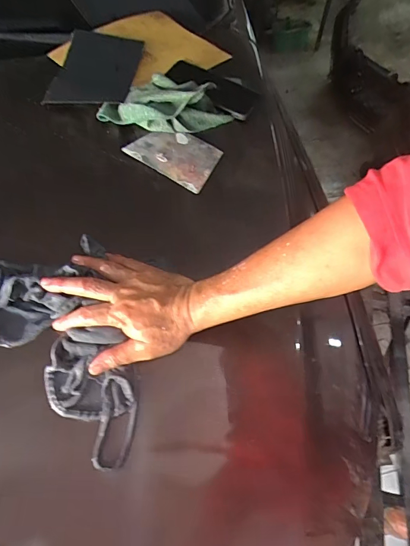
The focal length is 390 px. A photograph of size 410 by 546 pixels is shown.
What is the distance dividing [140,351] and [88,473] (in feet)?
0.453

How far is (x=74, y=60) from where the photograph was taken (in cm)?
79.5

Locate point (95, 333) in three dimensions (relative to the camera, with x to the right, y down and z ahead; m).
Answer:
(-0.122, 0.068, 0.433)

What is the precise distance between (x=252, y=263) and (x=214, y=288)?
0.051m

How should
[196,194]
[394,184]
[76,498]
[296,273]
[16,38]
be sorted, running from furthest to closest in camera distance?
[16,38], [196,194], [76,498], [296,273], [394,184]

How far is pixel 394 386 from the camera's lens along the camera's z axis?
1021 mm

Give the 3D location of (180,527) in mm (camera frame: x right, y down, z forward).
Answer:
(-32, 334, 508)

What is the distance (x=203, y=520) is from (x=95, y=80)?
2.871 feet

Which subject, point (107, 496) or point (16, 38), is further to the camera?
point (16, 38)

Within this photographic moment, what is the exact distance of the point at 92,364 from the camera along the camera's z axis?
43.2 centimetres

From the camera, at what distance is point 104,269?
47.5 centimetres

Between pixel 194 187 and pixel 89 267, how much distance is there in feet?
0.696

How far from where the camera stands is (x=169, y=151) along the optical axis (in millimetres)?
639

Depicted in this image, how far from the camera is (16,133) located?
2.163 ft

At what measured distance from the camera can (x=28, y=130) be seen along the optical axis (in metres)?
0.655

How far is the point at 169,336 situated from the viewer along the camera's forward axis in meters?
0.432

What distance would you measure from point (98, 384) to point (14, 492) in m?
0.128

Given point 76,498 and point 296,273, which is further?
point 76,498

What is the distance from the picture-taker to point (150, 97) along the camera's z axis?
2.176ft

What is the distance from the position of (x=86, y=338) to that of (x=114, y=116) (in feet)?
1.394

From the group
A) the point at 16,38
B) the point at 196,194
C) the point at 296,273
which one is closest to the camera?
the point at 296,273

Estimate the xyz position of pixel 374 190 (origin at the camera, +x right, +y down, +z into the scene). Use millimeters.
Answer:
(137, -66, 312)

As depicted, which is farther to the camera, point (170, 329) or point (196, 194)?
point (196, 194)
